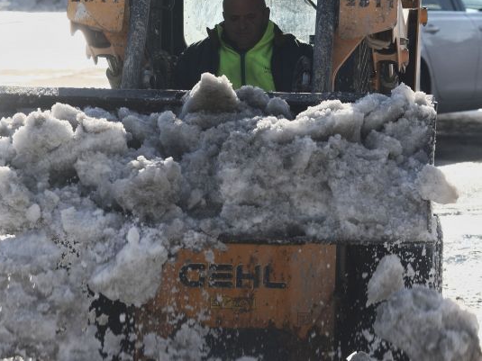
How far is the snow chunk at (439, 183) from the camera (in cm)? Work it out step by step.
Edges: (418, 188), (456, 188)
Physical size ≈ 11.4 cm
Apparent size = 456 - 418 = 38 px
Focal length ≈ 2690 px
Distance = focal length · physical size / apparent size = 2690 · 11.4 / 38 = 807.0 cm
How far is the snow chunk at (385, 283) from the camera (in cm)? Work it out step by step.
Edges: (386, 255), (386, 300)
Physical size ≈ 13.8 cm
Apparent size = 300 - 255 = 45 px
Distance = focal length · physical size / apparent size = 2690 · 13.8 / 45 = 824.9 cm
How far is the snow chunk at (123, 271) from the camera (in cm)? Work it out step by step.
Edges: (154, 230), (103, 295)
Physical size ≈ 24.6 cm
Apparent size = √((154 - 103)² + (295 - 230)²) = 83 px
Distance = focal length · physical size / apparent size = 2690 · 24.6 / 83 = 797.3 cm
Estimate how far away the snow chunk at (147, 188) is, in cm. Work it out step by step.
Edges: (112, 187), (181, 187)
Physical size ≈ 20.9 cm
Apparent size = 181 - 112 = 69 px
Distance = focal length · physical size / apparent size = 2690 · 20.9 / 69 = 814.8 cm
